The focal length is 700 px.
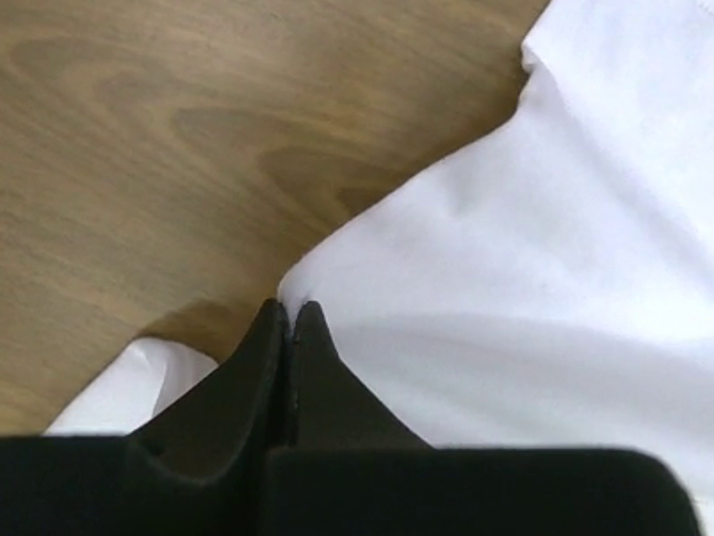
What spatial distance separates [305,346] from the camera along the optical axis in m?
0.12

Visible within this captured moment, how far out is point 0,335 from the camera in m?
0.19

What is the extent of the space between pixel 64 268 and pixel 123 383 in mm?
36

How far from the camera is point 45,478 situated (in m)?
0.03

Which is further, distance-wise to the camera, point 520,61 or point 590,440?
point 590,440

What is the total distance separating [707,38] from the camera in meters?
0.19

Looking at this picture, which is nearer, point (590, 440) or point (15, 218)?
point (15, 218)

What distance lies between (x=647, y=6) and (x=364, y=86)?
0.257 ft

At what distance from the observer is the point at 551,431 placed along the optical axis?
20.8cm

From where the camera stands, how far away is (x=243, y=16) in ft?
0.58

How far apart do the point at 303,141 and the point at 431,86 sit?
38 millimetres

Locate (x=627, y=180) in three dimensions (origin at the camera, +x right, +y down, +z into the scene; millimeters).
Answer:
(73, -24, 191)

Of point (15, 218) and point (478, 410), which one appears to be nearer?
point (15, 218)

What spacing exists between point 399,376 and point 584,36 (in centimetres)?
10.5

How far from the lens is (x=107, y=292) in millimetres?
192

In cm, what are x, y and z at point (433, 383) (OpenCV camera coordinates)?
(2.2, 3.3, 20.2)

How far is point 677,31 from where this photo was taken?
7.34 inches

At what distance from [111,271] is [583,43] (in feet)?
0.47

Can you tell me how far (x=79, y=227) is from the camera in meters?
0.19

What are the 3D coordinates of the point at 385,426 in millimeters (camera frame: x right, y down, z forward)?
(3, 19, 84)
